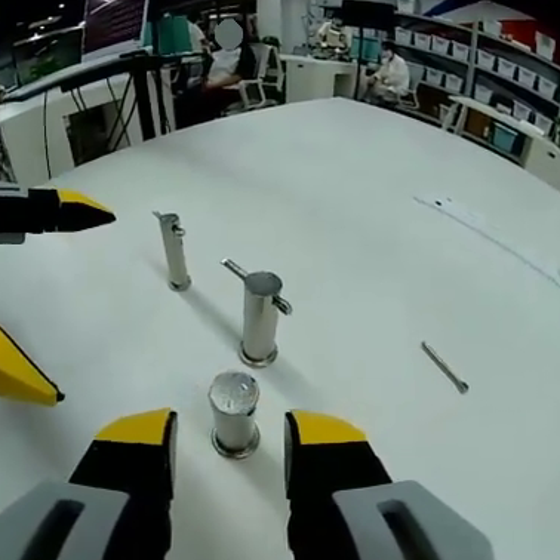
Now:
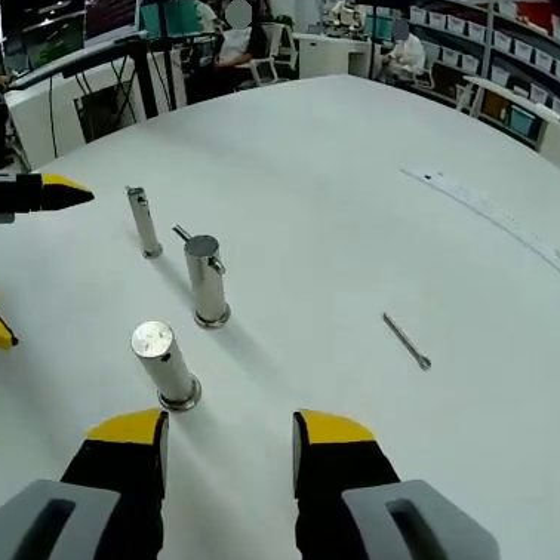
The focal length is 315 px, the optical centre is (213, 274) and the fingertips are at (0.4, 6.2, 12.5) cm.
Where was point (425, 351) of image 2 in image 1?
[463, 376]
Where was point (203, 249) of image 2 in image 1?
[266, 288]
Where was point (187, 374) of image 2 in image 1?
[252, 421]
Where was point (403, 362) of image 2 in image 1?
[444, 389]
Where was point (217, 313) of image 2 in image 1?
[265, 352]
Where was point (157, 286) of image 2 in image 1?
[191, 322]
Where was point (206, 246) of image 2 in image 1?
[270, 285]
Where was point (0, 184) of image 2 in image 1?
[10, 199]
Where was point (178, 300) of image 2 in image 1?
[217, 337]
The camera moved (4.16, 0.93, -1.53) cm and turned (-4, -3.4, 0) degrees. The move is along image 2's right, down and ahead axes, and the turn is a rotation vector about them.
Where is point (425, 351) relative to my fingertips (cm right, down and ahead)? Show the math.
Same point in image 1: (463, 376)
Lens distortion: too large to triangulate
Depth ≈ 17.6 cm
Right of the camera ≈ 14.7 cm
Down from the camera ≈ 5.3 cm
Offset = (right, down, depth) - fingertips = (14.7, 5.3, 17.6) - (0.4, 6.2, 12.5) = (14.3, -0.9, 5.1) cm
Between the fingers? no
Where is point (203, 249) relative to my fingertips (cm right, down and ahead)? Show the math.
Same point in image 1: (266, 288)
Lens distortion: small
With the camera's turn undone = (266, 288) rotated by (4, 3.4, 0) degrees = (285, 266)
Disparity in x = 285 - 203 = 82 px
Pixels from centre = 285 - 213 = 72 px
Depth = (focal length · move right - pixels from centre · move ahead) / disparity = (315 · 4.16 - 72 · (-1.53)) / 82 = (1310.4 - (-110.16)) / 82 = 1420.56 / 82 = 17.3 cm
Right of the camera = (x - centre x) · depth / focal length = (203 - 213) · 17.3 / 315 = -0.5 cm
Down from the camera = (y - centre y) · depth / focal length = (249 - 274) · 17.3 / 315 = -1.4 cm
Offset = (right, down, depth) - fingertips = (-0.5, -1.4, 17.3) - (0.4, 6.2, 12.5) = (-0.9, -7.6, 4.8) cm
Between the fingers? no
